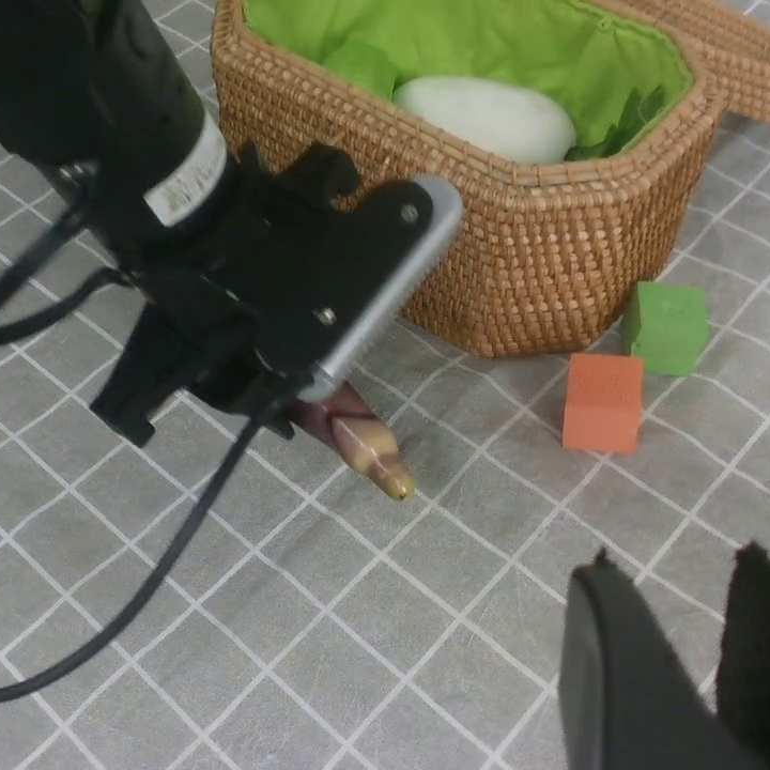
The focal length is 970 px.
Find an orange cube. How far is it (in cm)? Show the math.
Pixel: (603, 400)
Edge pixels: (598, 450), (608, 355)
Span in pixels = √((608 − 598)² + (450 − 355)²) = 96 px
True span ≈ 4.9 cm
Depth = focal length × true span / span in pixels = 970 × 4.9 / 96 = 49.5 cm
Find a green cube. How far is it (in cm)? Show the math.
Pixel: (666, 326)
Edge pixels: (659, 376), (670, 283)
Span in pixels = √((670 − 659)² + (376 − 283)²) = 94 px
True span ≈ 5.0 cm
Depth = focal length × true span / span in pixels = 970 × 5.0 / 94 = 51.6 cm
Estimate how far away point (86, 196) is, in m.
0.32
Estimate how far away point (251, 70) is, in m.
0.52
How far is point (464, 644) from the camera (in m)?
0.44
